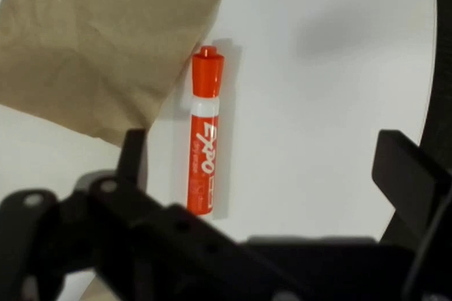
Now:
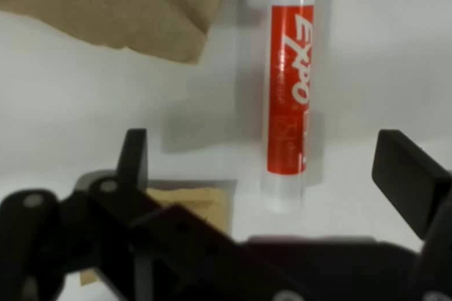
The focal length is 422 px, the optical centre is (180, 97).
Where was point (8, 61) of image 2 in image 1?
[27, 132]
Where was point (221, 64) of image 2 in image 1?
[162, 141]
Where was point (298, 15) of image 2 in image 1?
[206, 123]
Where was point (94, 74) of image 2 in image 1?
[80, 143]
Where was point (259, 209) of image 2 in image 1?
hidden
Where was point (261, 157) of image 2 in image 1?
[187, 199]
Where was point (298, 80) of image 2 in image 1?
[205, 159]
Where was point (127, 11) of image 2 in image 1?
[101, 114]
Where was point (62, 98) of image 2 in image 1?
[59, 156]
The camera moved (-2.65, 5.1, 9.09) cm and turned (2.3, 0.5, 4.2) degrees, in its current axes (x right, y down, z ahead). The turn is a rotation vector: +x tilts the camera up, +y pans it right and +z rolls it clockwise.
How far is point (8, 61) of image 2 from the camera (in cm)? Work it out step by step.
Match in image 1: (27, 132)
Lens distortion: small
Corrected for the turn = (27, 132) rotated by (-2.3, -0.5, -4.2) degrees = (26, 161)
Disparity in y = 161 - 61 = 100 px
Pixels from centre = 161 - 97 = 64 px
Depth = (focal length · move down - pixels from centre · move ahead) / disparity = (422 · 5.1 - 64 · 9.09) / 100 = (2152.2 - 581.76) / 100 = 1570.44 / 100 = 15.7 cm
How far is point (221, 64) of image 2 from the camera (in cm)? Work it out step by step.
Match in image 1: (162, 141)
Lens distortion: small
Corrected for the turn = (162, 141) rotated by (-2.3, -0.5, -4.2) degrees = (162, 160)
Disparity in y = 160 - 64 = 96 px
Pixels from centre = 160 - 97 = 63 px
Depth = (focal length · move down - pixels from centre · move ahead) / disparity = (422 · 5.1 - 63 · 9.09) / 96 = (2152.2 - 572.67) / 96 = 1579.53 / 96 = 16.5 cm
